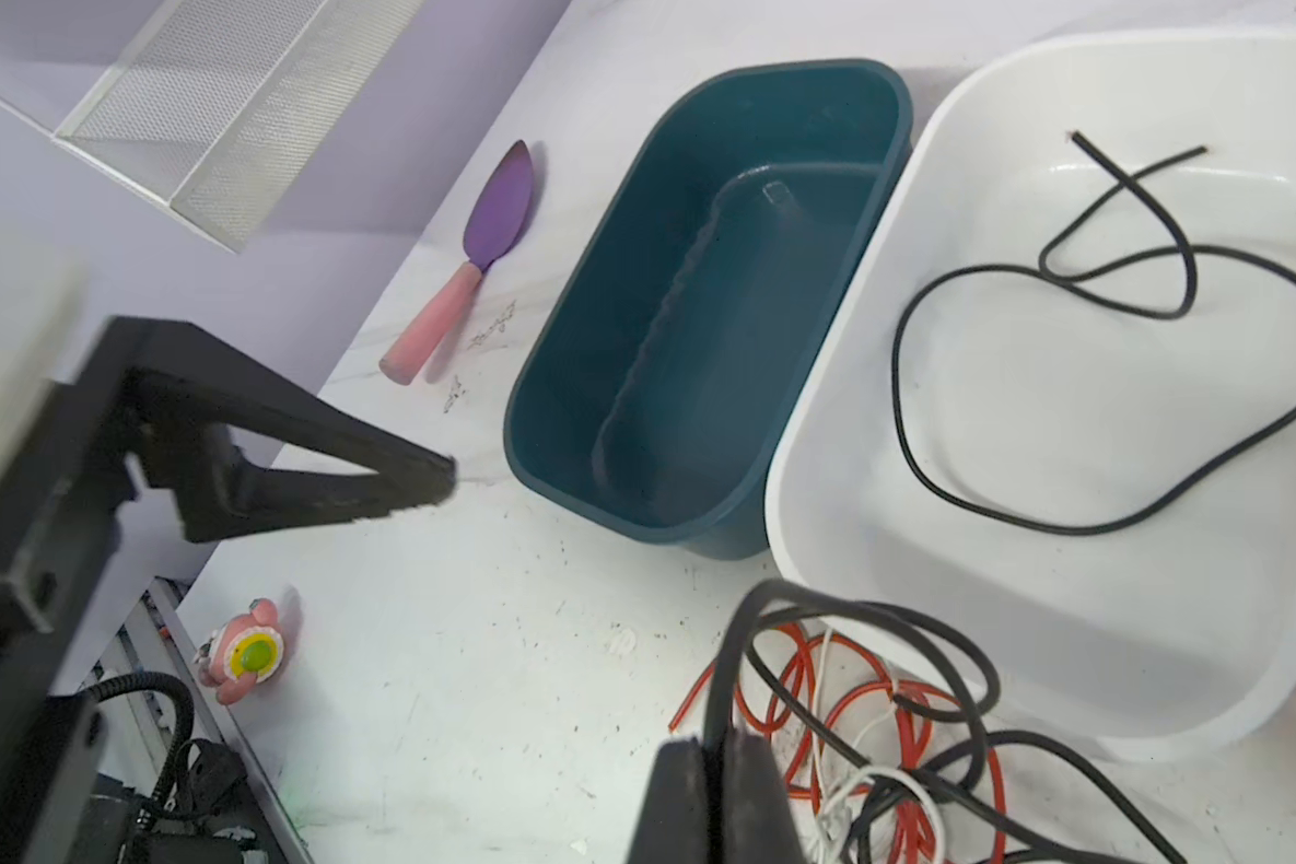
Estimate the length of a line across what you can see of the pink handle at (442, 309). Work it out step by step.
True span ~ 10.3 cm
Edges: (390, 379), (475, 265)
Span in pixels = sqrt((475 - 390)**2 + (379 - 265)**2) = 142 px
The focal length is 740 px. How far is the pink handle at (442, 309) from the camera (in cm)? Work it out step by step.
Depth = focal length * true span / span in pixels = 740 * 10.3 / 142 = 53.7 cm
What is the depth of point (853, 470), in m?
0.31
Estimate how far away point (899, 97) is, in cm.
33.8
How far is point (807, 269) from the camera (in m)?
0.40
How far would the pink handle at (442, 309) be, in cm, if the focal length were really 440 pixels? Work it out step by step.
Depth = focal length * true span / span in pixels = 440 * 10.3 / 142 = 31.9 cm
